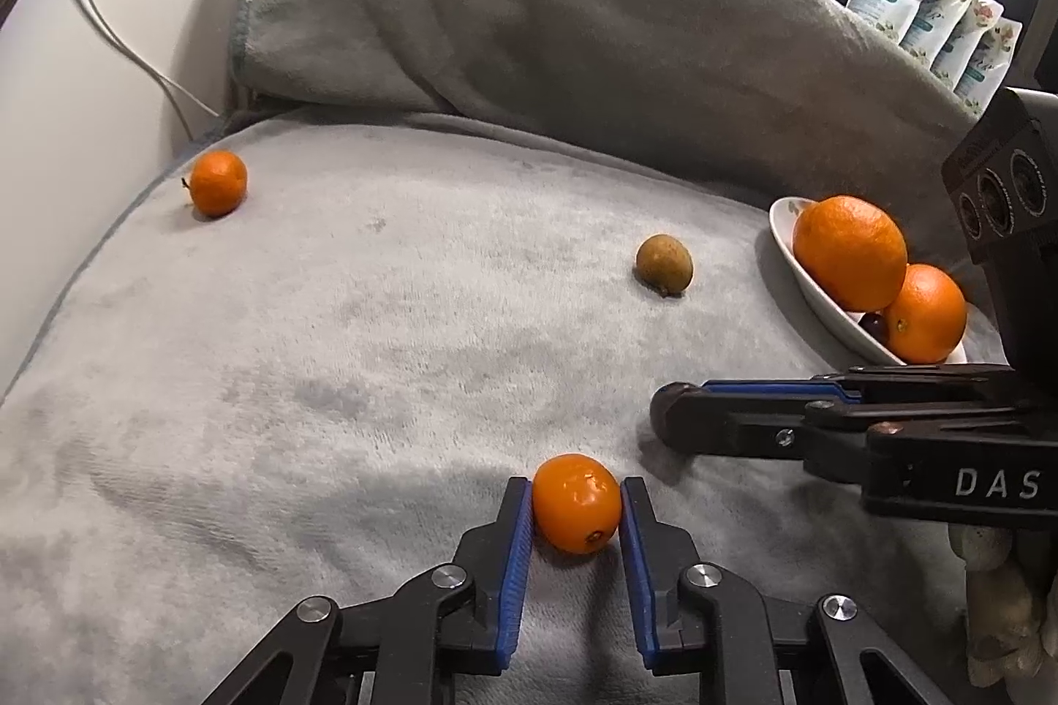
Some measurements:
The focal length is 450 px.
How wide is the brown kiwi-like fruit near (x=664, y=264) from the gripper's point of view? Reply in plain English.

About 1.2 inches across.

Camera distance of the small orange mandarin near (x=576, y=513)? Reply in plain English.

It's roughly 4.2 inches from the lens.

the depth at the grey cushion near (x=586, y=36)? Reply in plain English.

9.1 inches or so.

